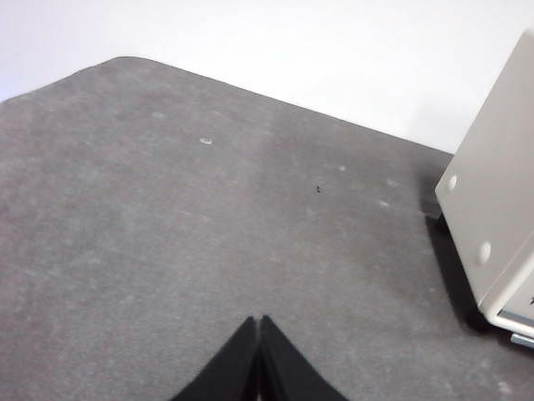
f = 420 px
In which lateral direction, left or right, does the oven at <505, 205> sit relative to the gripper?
right

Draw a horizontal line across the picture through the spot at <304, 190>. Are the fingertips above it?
no

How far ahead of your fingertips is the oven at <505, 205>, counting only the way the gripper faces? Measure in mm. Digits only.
204

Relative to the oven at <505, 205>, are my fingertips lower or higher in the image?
lower

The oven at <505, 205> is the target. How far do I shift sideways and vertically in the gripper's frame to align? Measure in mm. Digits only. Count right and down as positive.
[185, 28]

